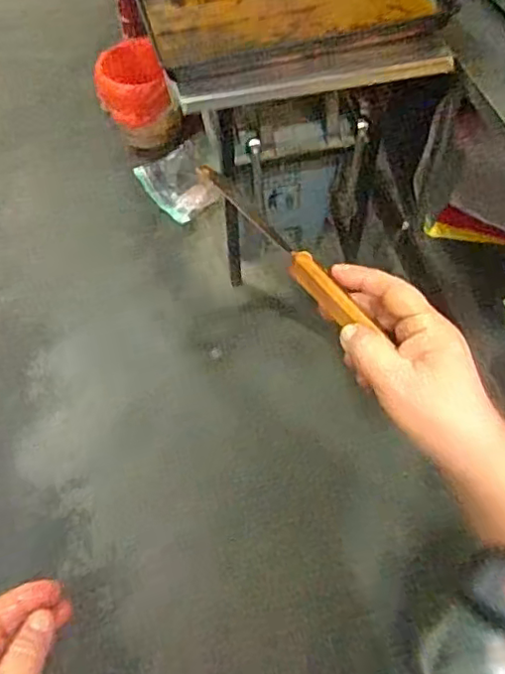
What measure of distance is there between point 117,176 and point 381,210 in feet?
3.10

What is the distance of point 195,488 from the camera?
1457 mm

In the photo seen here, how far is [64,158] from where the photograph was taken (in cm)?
221.0

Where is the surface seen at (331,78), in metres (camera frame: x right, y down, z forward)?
(0.152, -0.494, 1.121)

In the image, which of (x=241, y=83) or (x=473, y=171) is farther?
(x=473, y=171)

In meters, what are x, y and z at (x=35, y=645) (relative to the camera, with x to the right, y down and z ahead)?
(-0.127, 0.179, 0.370)

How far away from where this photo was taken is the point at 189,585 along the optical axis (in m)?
1.39

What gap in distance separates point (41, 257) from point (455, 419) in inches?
69.65

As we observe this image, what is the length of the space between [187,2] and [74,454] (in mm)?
1056

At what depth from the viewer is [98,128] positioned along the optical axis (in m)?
2.32

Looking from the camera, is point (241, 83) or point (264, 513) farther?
point (264, 513)

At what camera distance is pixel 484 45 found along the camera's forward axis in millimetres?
1318

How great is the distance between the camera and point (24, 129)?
2.44m

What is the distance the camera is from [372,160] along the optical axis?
5.002 feet

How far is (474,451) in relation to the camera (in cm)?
35.3

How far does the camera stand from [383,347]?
36.5 centimetres

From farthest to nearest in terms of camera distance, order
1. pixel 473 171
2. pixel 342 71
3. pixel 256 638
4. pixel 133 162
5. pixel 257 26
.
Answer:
pixel 133 162, pixel 473 171, pixel 256 638, pixel 257 26, pixel 342 71

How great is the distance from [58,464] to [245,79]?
0.95 metres

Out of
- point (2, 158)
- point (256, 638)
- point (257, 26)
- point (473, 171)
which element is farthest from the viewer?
point (2, 158)

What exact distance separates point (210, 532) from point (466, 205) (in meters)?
1.04

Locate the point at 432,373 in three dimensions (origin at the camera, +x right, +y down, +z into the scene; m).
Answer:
(0.106, 0.021, 0.362)

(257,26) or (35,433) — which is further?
(35,433)

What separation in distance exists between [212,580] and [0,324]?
37.79 inches
